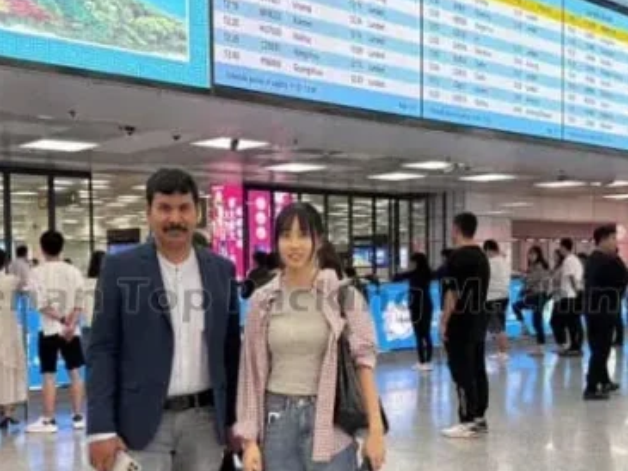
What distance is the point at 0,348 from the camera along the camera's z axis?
661 cm

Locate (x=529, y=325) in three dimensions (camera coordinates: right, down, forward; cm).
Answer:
(359, 151, 1381)

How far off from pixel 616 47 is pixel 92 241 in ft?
32.0

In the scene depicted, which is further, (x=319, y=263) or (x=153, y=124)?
(x=153, y=124)

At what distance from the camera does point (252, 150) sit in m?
11.8

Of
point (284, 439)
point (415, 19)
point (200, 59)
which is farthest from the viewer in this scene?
point (415, 19)

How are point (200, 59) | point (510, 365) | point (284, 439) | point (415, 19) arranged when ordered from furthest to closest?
point (510, 365) > point (415, 19) > point (200, 59) > point (284, 439)

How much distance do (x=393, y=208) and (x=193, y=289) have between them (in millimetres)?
17453

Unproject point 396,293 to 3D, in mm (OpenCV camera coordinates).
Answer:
(1137, 799, 11446)

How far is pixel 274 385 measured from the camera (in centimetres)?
246

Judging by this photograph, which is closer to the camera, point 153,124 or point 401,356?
point 153,124

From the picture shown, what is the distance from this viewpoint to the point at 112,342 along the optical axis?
7.79 ft

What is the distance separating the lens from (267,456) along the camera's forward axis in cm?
245

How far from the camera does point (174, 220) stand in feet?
8.06

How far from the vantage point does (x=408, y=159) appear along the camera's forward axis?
476 inches

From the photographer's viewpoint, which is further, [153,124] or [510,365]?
[510,365]

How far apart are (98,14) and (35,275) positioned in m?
2.06

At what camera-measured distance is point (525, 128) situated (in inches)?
331

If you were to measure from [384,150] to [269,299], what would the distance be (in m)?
7.36

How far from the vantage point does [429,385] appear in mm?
8446

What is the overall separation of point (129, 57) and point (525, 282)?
8.33m

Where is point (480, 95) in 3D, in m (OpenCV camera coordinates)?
(1.57, -1.31, 7.98)

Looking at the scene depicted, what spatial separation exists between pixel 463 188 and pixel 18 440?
1372 cm
